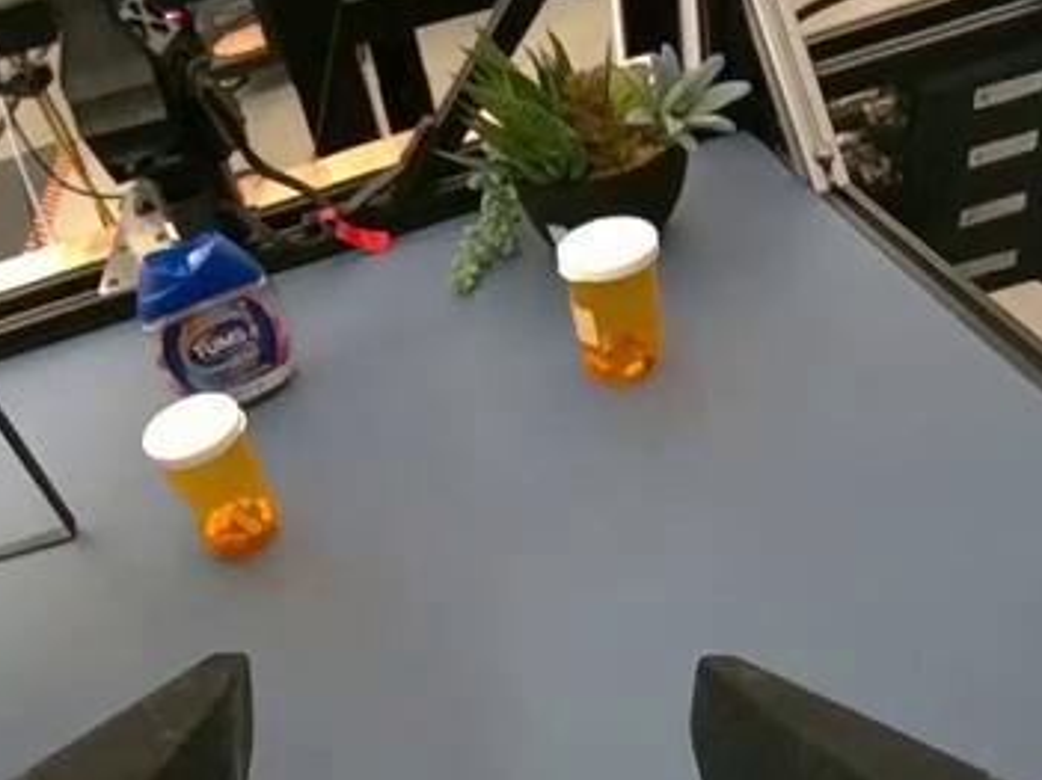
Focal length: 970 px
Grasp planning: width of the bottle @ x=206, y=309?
6.4 centimeters
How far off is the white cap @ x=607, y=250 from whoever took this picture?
43.7 centimeters
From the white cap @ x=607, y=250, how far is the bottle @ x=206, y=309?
20.7 centimeters
